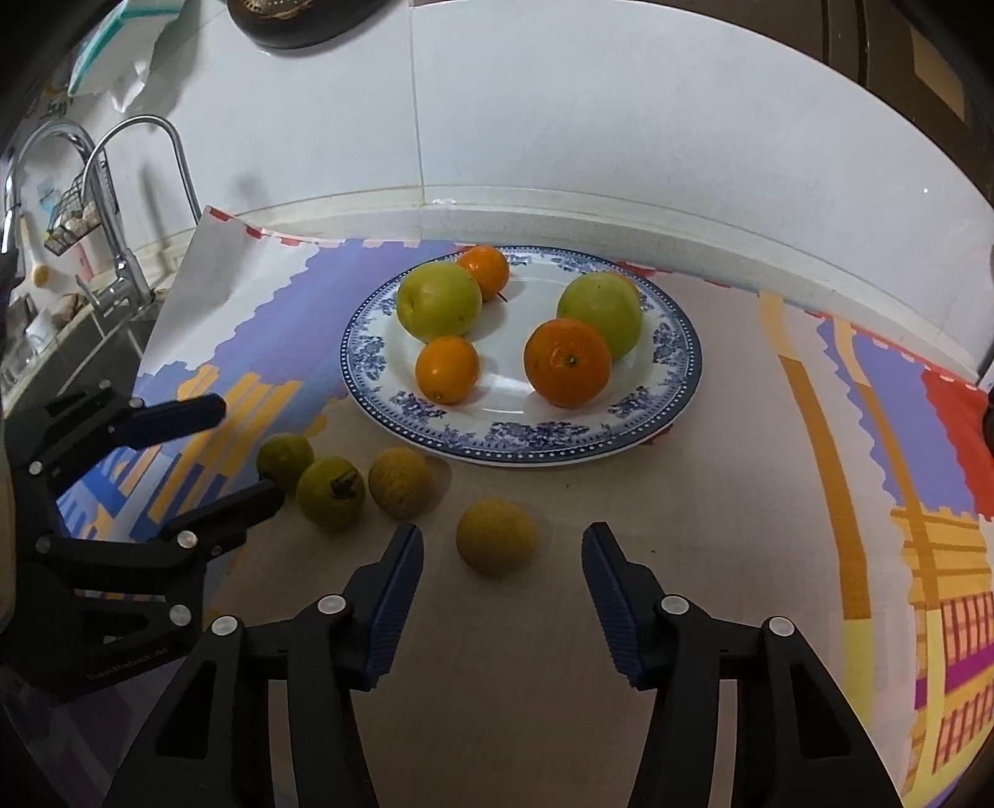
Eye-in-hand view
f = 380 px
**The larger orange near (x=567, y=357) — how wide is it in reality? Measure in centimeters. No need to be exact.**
4 cm.

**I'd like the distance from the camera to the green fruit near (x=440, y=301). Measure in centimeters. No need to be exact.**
20 cm.

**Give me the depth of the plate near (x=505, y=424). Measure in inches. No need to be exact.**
7 in.

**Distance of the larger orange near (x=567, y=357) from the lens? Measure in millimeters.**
165 mm.

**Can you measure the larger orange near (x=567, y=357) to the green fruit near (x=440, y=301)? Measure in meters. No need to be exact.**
0.08 m.

